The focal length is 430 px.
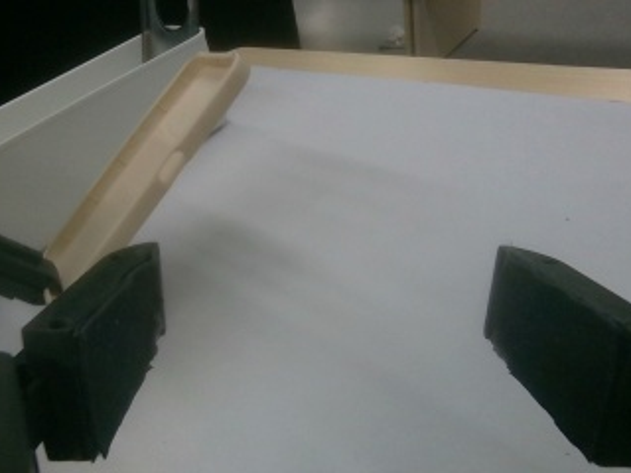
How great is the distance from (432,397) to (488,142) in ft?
0.697

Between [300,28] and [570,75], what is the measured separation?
8.374 feet

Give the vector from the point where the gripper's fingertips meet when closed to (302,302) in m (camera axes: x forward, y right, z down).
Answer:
(0.148, -0.009, 0.033)

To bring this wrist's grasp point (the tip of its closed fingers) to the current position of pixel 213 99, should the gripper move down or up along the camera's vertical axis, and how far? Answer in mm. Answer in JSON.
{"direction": "up", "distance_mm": 86}

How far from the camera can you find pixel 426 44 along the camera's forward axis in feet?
6.083

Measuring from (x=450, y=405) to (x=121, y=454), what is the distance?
165mm

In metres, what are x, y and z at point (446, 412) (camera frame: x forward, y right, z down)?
(0.199, 0.059, 0.080)

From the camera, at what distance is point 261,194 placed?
349mm

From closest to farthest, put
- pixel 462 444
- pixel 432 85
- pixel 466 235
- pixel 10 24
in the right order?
pixel 462 444 < pixel 466 235 < pixel 432 85 < pixel 10 24

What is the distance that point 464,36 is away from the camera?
2065 mm

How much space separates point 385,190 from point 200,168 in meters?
0.180

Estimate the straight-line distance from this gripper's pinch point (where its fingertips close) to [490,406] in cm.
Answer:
13.4

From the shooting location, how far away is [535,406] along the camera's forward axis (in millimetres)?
194

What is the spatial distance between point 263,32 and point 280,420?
1433 millimetres

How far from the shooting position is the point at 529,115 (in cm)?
35.3

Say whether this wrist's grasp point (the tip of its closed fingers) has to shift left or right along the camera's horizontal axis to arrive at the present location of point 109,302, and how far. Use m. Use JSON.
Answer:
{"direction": "left", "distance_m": 0.035}

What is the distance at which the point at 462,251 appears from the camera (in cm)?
26.6

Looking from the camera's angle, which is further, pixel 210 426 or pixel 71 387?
pixel 210 426

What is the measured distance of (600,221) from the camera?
0.260 meters

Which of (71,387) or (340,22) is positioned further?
(340,22)

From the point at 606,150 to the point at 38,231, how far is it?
0.432 meters

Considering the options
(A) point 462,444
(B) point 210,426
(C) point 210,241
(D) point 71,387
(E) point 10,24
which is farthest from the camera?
(E) point 10,24

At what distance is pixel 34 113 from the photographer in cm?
38.3

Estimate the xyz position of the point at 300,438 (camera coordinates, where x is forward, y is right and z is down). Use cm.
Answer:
(20.2, -0.7, 9.5)

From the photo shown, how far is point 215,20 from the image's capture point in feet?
4.110

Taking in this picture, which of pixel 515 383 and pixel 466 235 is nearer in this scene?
pixel 515 383

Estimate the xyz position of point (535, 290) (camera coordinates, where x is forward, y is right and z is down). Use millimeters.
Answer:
(86, 42, 10)
